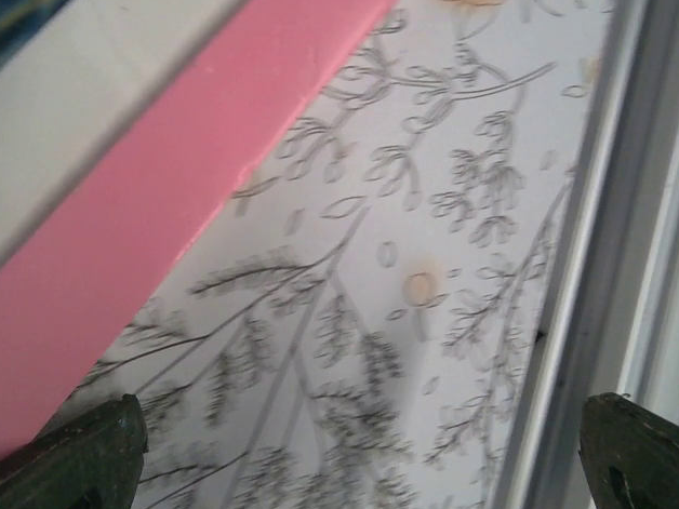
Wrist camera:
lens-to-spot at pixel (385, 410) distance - 12.5 centimeters
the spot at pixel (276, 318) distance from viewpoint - 11.1 centimeters
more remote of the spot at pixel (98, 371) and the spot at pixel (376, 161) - The spot at pixel (376, 161)
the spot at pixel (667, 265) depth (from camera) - 16.3 centimeters
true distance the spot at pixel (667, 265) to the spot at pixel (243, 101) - 15.9 centimeters
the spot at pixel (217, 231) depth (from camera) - 10.5 centimeters
